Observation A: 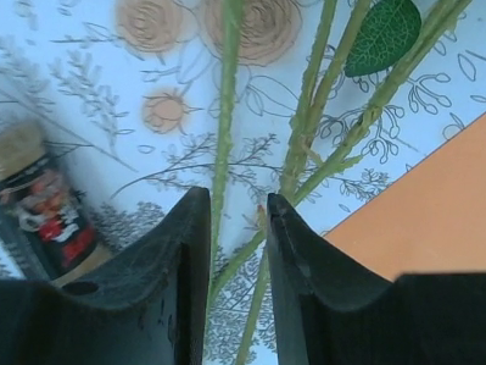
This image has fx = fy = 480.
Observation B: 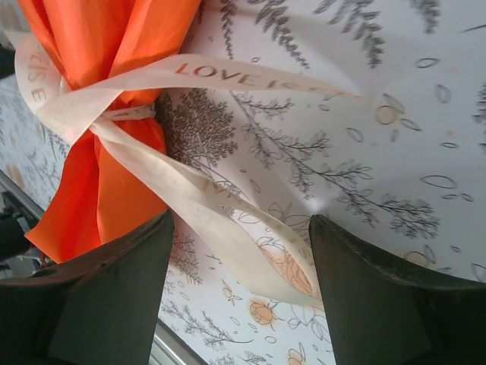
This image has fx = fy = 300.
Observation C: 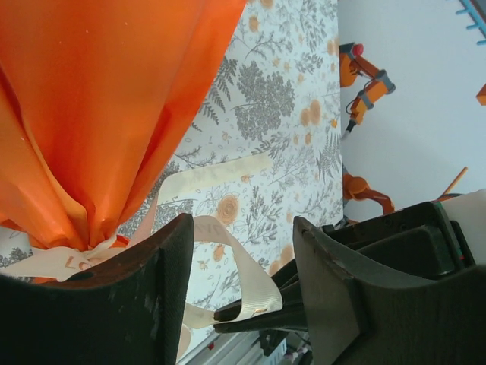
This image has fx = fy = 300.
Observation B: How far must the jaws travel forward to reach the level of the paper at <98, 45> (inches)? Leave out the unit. 2.5
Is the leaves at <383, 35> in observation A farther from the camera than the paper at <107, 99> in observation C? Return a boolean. False
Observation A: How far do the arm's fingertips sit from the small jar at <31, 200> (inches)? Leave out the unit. 4.1
